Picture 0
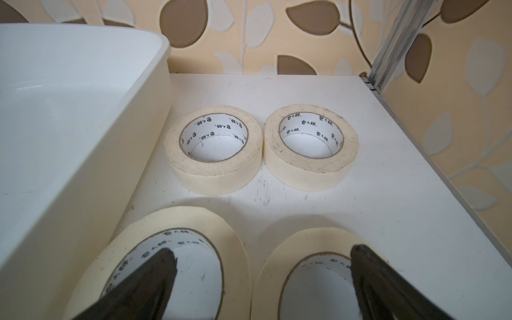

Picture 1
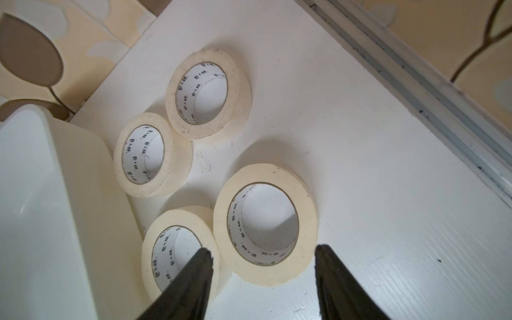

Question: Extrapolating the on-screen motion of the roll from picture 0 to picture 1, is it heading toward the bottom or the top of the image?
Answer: the bottom

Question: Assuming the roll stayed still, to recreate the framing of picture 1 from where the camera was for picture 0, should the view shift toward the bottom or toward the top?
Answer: toward the top

